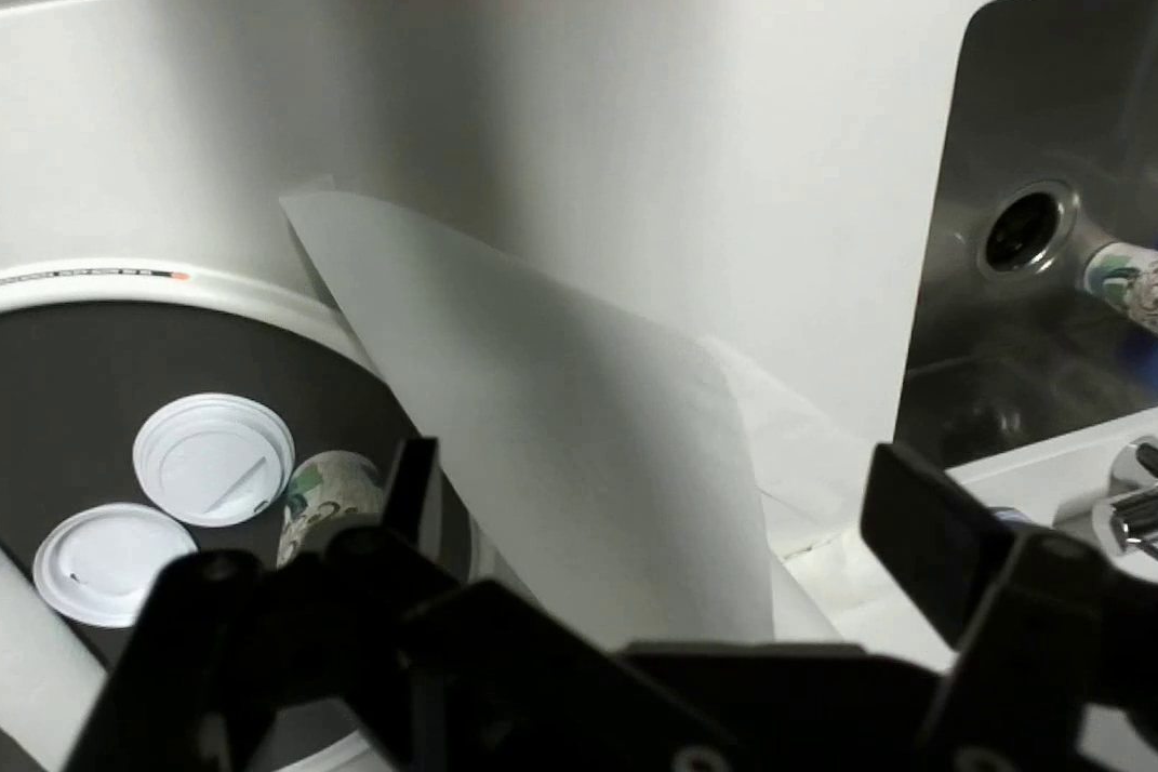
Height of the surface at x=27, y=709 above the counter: 7 centimetres
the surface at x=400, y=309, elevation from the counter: 6 centimetres
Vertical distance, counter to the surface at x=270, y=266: 0 centimetres
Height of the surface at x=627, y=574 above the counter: 19 centimetres
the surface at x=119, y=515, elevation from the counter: 2 centimetres
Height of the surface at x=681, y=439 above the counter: 16 centimetres
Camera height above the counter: 44 centimetres
